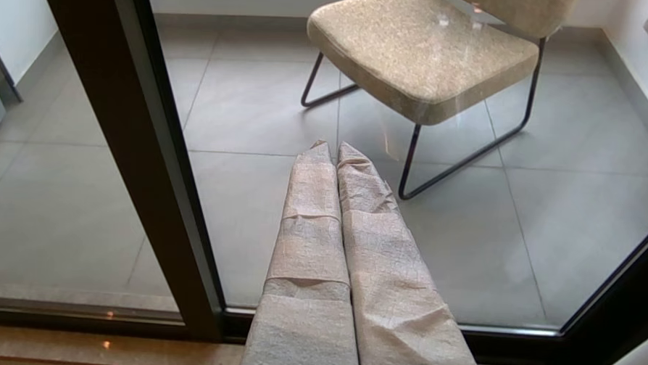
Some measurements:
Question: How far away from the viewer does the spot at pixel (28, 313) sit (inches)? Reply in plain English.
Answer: The distance from the camera to the spot at pixel (28, 313) is 47.3 inches.

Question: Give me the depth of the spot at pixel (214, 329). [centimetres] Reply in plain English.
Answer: Looking through the camera, the spot at pixel (214, 329) is about 119.2 centimetres away.

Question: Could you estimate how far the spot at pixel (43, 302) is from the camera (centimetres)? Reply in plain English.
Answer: In this image, the depth of the spot at pixel (43, 302) is roughly 123.8 centimetres.

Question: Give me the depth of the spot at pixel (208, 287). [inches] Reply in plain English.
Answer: Looking through the camera, the spot at pixel (208, 287) is about 41.9 inches away.

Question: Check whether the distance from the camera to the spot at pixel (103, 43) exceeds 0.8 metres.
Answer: No

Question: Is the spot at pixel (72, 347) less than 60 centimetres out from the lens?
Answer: No

